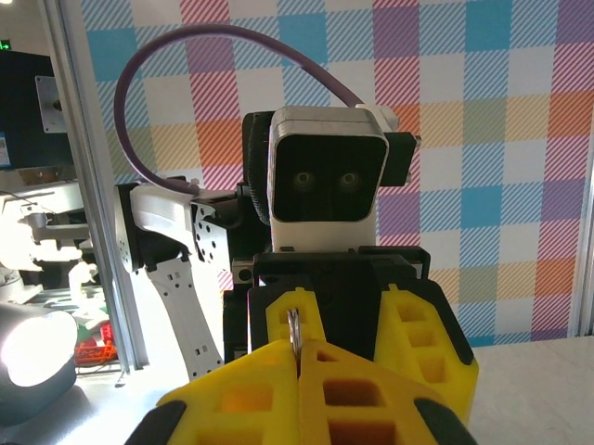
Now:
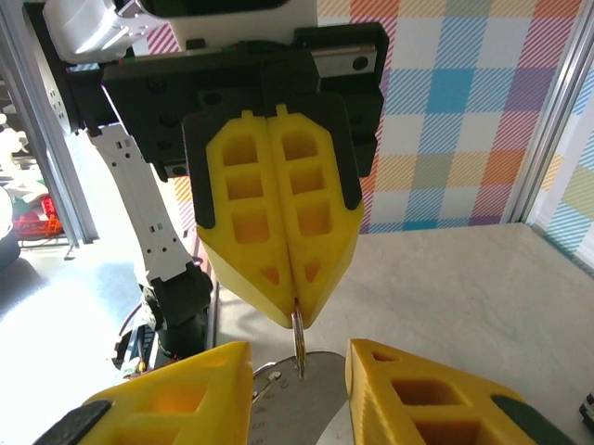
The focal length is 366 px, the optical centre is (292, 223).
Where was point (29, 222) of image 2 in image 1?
[87, 349]
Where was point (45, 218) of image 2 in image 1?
[102, 344]
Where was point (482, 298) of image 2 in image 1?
[565, 430]
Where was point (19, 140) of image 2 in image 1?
[90, 272]
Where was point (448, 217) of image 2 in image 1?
[506, 332]
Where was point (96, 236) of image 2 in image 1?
[147, 362]
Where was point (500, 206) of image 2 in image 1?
[563, 317]
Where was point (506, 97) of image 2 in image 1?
[540, 208]
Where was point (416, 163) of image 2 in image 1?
[459, 277]
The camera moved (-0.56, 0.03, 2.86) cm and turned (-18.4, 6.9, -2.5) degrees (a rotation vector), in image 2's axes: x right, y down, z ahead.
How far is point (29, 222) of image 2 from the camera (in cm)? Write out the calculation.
Same point in image 1: (87, 349)
Lens distortion: small
Corrected for the turn = (87, 349) rotated by (18.4, -6.9, 2.5) degrees = (35, 221)
Parallax in x = 35 - 29 = 6 px, too small to triangulate
Depth ≈ 81.9 cm
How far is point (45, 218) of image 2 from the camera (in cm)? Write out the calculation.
Same point in image 1: (102, 344)
Lens distortion: small
Corrected for the turn = (102, 344) rotated by (18.4, -6.9, 2.5) degrees = (51, 217)
Parallax in x = 51 - 45 = 6 px, too small to triangulate
Depth ≈ 83.5 cm
